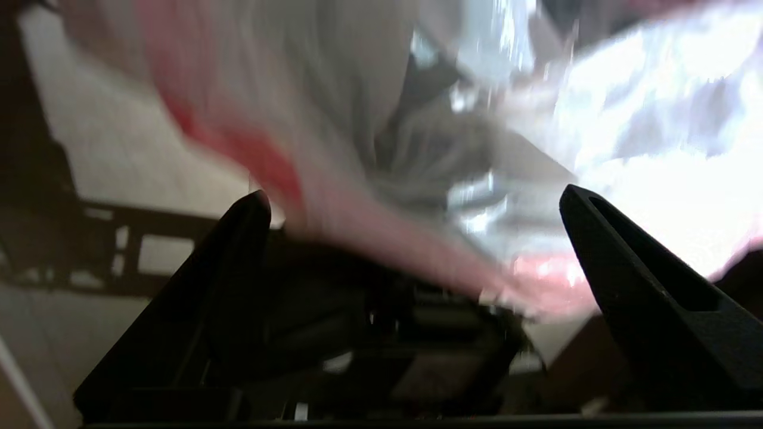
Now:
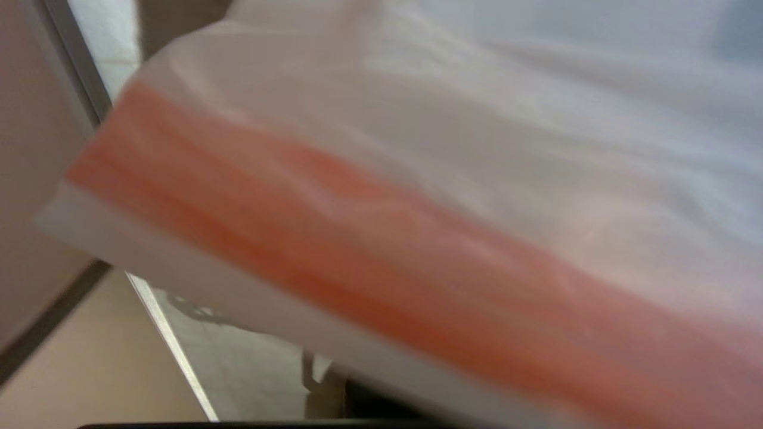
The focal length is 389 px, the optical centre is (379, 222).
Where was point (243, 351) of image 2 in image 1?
[79, 320]
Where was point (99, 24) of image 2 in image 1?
out of view
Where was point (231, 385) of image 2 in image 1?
[60, 362]
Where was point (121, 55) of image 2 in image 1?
out of view
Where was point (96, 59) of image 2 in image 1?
out of view
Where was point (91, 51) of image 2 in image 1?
out of view
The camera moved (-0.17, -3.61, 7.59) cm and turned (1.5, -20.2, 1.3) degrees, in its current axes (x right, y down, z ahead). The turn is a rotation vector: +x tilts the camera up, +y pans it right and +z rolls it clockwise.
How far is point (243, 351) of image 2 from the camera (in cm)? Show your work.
In image 1: (79, 320)
Lens distortion: small
Without the rotation = (79, 320) rotated by (-1.5, 20.2, -1.3) degrees = (258, 318)
Parallax in y = 318 - 351 = -33 px
Pixels from centre = 318 - 222 = 96 px
Depth = (focal length · move down - pixels from centre · move ahead) / parallax = (389 · (-3.61) - 96 · 7.59) / (-33) = (-1404.29 - 728.64) / (-33) = -2132.93 / (-33) = 64.6 cm
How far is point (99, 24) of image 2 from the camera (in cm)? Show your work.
In image 1: out of view, so can't triangulate
Depth ≈ 36.0 cm
